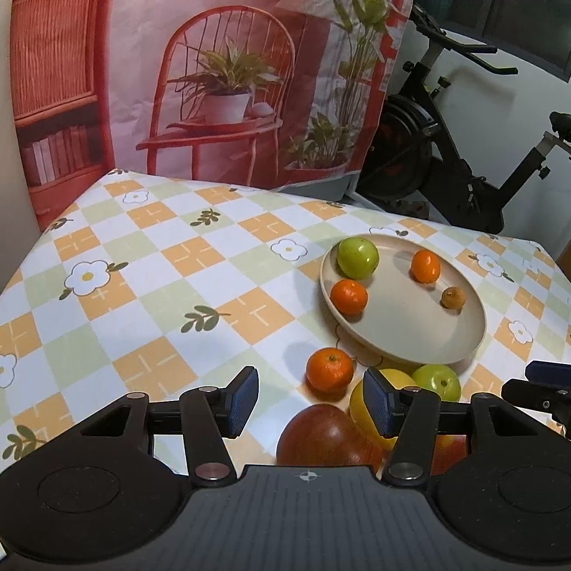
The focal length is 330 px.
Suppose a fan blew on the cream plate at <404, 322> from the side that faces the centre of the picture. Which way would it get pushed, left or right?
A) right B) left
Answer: A) right
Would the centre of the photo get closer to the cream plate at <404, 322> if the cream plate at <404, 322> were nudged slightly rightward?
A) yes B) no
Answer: B) no
